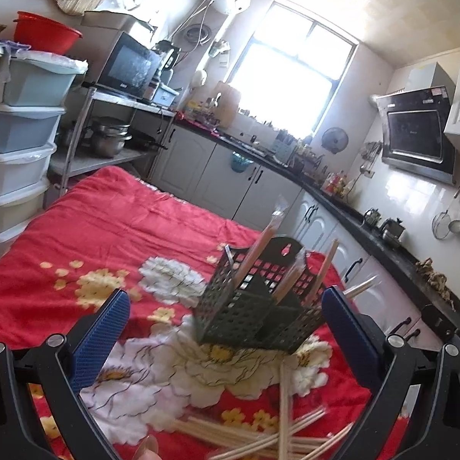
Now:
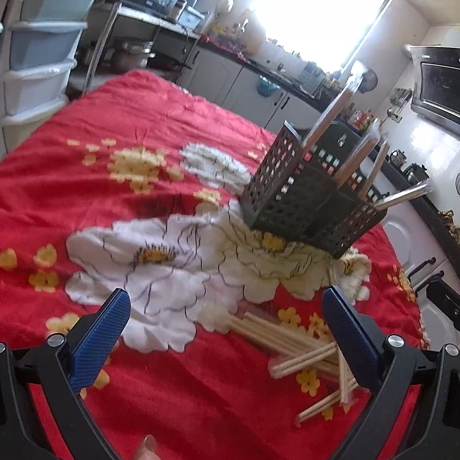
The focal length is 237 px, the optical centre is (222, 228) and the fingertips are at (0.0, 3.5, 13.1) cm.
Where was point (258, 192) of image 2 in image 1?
[205, 311]
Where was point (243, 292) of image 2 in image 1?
[189, 400]
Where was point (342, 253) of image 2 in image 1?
[298, 347]
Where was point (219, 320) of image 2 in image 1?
[166, 423]
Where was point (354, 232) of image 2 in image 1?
[303, 331]
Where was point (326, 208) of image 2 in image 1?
[271, 317]
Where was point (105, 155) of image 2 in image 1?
[72, 280]
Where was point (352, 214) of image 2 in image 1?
[298, 318]
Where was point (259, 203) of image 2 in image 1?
[206, 322]
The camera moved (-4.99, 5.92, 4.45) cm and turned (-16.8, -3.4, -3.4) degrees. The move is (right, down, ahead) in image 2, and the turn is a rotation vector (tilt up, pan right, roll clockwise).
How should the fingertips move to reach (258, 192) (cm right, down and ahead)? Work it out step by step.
In image 1: (205, 311)
Lens distortion: too large to triangulate
Depth by eye ≈ 27.9 cm
Right of the camera = (x - centre x) × depth / focal length = (258 - 222) × 27.9 / 237 = 4.2 cm
Down from the camera = (y - centre y) × depth / focal length = (192 - 228) × 27.9 / 237 = -4.2 cm
From the fingertips = (right, down, depth) - fingertips = (4.2, -4.2, 27.9) - (0.0, 3.5, 13.1) = (4.2, -7.7, 14.8) cm
Between the fingers? no
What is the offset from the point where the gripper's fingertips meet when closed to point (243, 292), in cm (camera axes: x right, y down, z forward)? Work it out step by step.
In image 1: (189, 400)
Lens distortion: too large to triangulate
Depth by eye ≈ 20.8 cm
Right of the camera ≈ 1.9 cm
Down from the camera ≈ 5.8 cm
From the fingertips = (right, down, depth) - fingertips = (1.9, 5.8, 20.8) - (0.0, 3.5, 13.1) = (1.9, 2.3, 7.7) cm
Between the fingers? no
